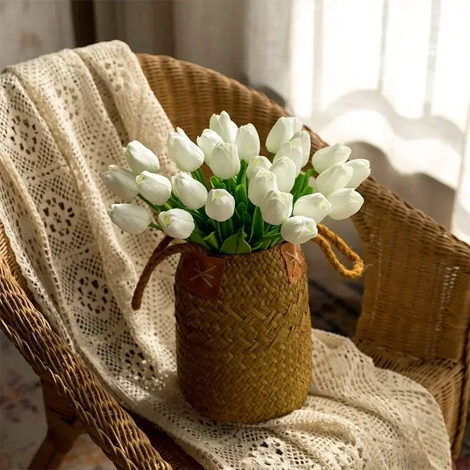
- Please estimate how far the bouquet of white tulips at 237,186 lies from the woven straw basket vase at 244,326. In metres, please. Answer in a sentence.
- The Euclidean distance from the bouquet of white tulips at 237,186 to the woven straw basket vase at 244,326 measures 0.18 meters.
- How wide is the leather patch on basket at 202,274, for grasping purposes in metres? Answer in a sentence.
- Side to side, the width of the leather patch on basket at 202,274 is about 0.06 meters.
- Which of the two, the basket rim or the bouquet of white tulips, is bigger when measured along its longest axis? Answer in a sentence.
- Regardless of how they appear in the image, the bigger of the basket rim and the bouquet of white tulips is the bouquet of white tulips.
